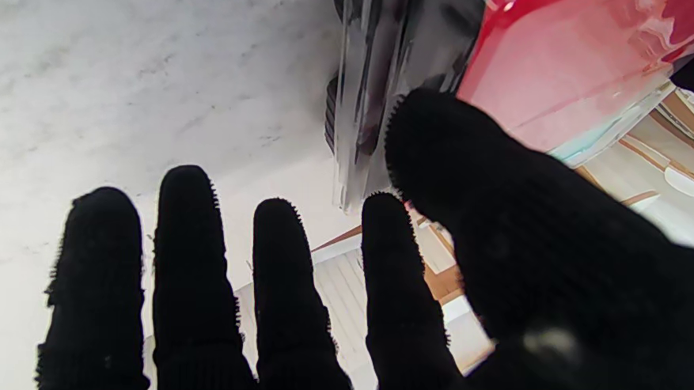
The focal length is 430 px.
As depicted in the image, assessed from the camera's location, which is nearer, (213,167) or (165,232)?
(165,232)

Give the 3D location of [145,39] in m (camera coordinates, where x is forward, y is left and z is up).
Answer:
(0.113, 0.055, 0.042)

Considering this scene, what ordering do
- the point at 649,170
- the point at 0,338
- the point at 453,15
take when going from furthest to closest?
the point at 649,170
the point at 0,338
the point at 453,15

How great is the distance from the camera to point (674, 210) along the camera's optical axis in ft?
1.795

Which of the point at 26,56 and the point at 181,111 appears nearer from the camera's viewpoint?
the point at 26,56

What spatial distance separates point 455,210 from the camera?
69 millimetres

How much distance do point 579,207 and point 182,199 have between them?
89 mm

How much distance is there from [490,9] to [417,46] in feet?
0.081

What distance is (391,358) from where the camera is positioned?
108 mm

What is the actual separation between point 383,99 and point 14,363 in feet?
0.956

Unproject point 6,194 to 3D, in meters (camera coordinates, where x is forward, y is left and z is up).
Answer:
(0.136, 0.110, 0.000)

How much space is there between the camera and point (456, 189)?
0.069 meters

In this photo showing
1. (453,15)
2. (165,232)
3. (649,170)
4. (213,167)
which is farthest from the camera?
(649,170)

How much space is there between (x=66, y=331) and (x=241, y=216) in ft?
0.563

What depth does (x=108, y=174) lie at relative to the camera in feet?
0.508

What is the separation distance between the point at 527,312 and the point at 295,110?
144mm

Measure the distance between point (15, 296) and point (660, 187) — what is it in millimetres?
673

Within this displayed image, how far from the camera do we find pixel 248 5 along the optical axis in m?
0.122

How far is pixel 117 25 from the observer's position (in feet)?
0.346

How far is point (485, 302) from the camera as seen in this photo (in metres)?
0.063

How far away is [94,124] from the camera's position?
0.130m

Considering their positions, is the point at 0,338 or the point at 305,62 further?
the point at 0,338

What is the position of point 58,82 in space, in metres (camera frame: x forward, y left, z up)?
(0.111, 0.077, 0.030)
